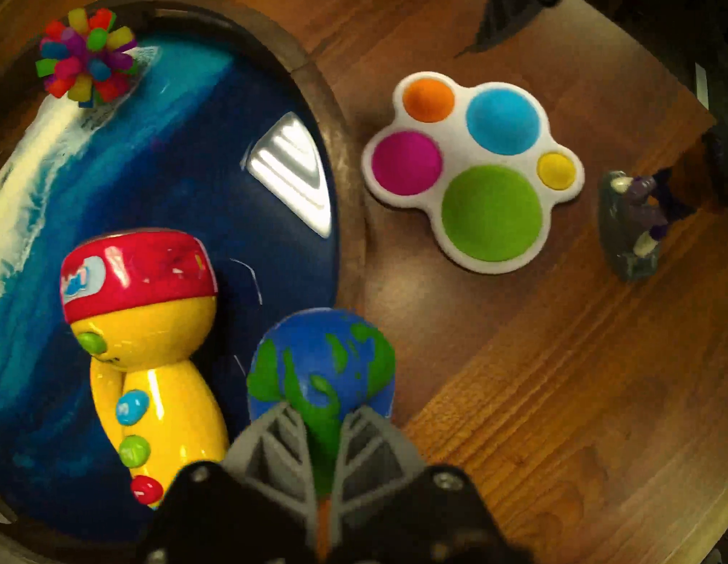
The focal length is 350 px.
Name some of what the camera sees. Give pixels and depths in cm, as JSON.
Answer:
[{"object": "tray", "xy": [344, 161], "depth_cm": 18.3}, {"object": "counter", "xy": [564, 401], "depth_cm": 20.6}]

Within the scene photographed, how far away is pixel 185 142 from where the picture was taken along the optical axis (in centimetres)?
22.7

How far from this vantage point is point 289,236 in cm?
21.5

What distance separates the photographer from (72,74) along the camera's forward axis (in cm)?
19.0

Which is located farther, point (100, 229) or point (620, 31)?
point (620, 31)

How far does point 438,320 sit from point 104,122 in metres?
0.284

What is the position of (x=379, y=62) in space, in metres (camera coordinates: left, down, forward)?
(-0.013, -0.155, 0.244)

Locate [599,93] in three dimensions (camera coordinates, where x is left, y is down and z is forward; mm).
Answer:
(-171, -136, 237)

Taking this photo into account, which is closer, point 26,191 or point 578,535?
point 578,535

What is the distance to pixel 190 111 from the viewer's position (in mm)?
230

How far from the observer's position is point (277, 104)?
228 mm

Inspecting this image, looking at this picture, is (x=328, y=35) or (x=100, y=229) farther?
(x=328, y=35)

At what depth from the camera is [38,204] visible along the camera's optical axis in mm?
224

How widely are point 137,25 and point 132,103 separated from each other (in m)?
0.071

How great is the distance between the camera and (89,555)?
16.7 centimetres

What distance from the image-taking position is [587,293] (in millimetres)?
216

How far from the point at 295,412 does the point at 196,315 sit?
0.283 feet

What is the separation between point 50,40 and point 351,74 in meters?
0.207
